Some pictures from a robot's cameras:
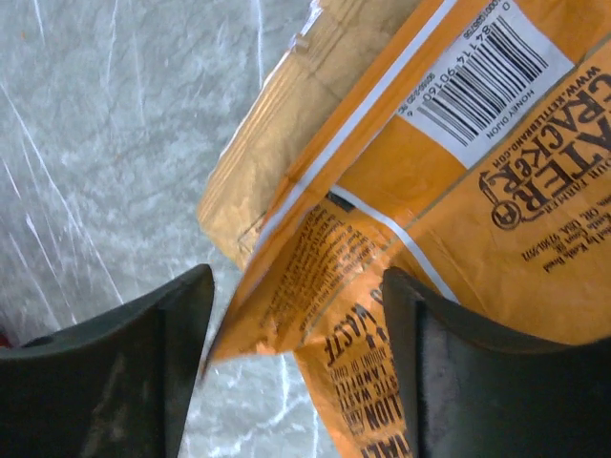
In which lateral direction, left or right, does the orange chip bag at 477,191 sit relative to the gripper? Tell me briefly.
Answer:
Right!
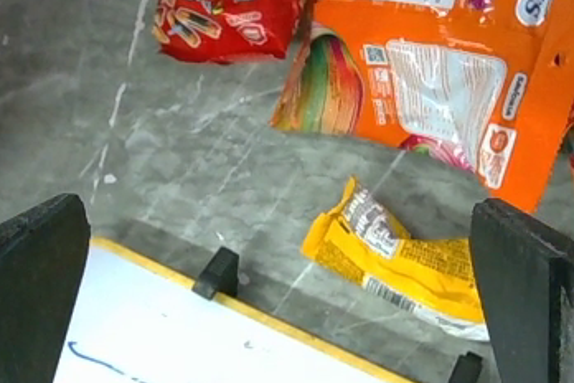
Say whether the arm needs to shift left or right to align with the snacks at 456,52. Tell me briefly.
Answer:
Hmm, right.
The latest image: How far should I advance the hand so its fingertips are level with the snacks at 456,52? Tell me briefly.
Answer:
13.7 centimetres along the approach axis.
